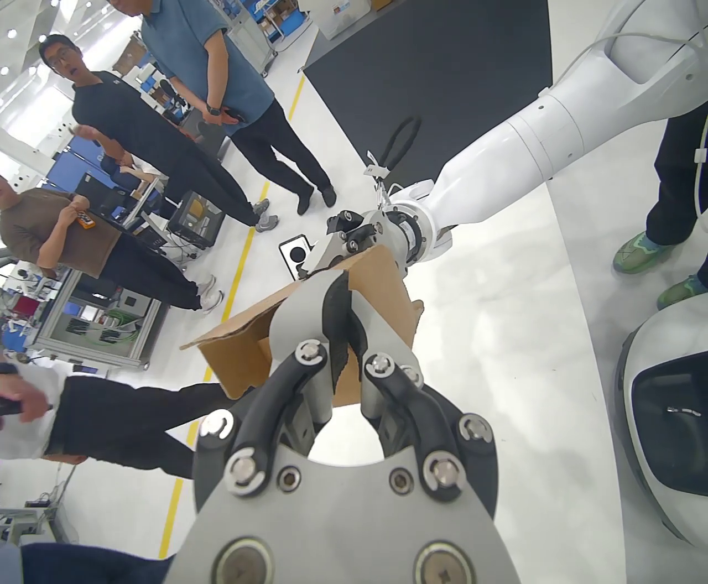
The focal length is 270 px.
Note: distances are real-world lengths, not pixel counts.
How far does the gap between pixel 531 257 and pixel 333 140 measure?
92.53 inches

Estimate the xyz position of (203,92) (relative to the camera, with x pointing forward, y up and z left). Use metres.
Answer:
(1.265, 1.017, 0.712)

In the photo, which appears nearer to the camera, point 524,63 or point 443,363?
point 443,363

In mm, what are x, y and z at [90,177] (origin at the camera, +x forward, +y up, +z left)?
(2204, 1053, 2272)

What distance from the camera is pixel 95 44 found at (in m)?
4.82

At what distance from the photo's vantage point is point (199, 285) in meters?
2.36

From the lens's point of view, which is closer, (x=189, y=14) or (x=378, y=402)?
(x=378, y=402)

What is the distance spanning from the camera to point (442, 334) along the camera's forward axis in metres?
0.50

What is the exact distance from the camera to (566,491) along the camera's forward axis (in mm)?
320

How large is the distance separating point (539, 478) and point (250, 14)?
714.0cm

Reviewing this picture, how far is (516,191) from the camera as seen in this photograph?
29.1 centimetres

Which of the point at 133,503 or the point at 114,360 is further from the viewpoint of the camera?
the point at 114,360

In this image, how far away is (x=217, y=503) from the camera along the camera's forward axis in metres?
0.06

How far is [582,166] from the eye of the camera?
110.2cm

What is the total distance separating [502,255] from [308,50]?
5.33 meters

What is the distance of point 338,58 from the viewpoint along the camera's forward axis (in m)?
0.84

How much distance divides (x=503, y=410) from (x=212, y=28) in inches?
68.01

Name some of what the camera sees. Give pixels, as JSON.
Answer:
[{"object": "carton", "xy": [244, 343]}]
